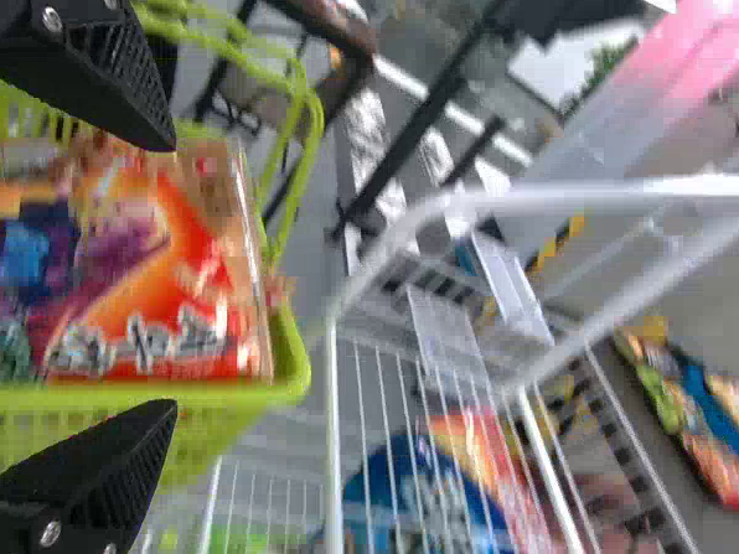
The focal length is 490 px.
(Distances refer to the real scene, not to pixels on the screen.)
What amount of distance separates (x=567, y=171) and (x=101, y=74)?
2.230 metres

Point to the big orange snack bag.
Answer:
(203, 289)

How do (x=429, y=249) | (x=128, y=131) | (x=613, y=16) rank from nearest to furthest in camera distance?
(x=128, y=131) → (x=613, y=16) → (x=429, y=249)

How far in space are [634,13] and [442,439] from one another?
1.650m

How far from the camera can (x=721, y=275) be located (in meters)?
1.522

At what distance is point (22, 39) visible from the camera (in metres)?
0.095

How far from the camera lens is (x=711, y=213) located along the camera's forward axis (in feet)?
4.938

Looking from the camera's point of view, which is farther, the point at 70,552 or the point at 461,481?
the point at 461,481

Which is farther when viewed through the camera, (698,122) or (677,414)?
(698,122)

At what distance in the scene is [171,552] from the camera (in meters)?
0.729

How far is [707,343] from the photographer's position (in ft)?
5.352

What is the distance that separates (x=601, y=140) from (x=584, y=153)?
0.279 feet

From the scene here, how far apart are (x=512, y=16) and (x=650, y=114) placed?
0.656 m

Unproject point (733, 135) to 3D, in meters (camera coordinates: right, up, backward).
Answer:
(1.182, 0.460, -1.564)

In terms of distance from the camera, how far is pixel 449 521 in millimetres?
433

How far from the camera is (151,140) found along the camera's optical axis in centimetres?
14.6

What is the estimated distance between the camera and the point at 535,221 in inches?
87.80

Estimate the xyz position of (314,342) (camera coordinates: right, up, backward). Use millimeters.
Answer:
(-53, -63, -471)
